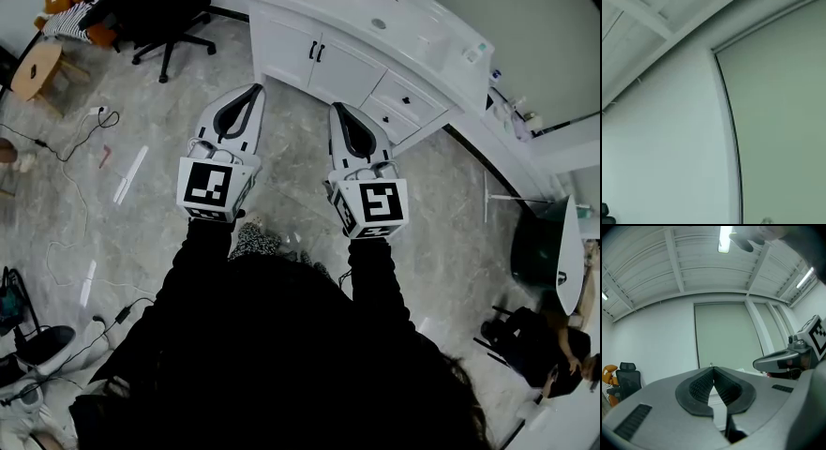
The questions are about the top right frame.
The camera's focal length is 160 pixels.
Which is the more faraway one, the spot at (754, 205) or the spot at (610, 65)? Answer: The spot at (610, 65).
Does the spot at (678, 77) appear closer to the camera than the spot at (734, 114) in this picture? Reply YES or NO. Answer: NO.
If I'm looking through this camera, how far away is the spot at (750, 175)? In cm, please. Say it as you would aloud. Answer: One hundred twenty-one centimetres.
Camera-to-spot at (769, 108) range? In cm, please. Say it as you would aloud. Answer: One hundred thirty-six centimetres.
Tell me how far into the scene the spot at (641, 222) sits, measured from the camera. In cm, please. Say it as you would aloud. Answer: One hundred twenty centimetres.
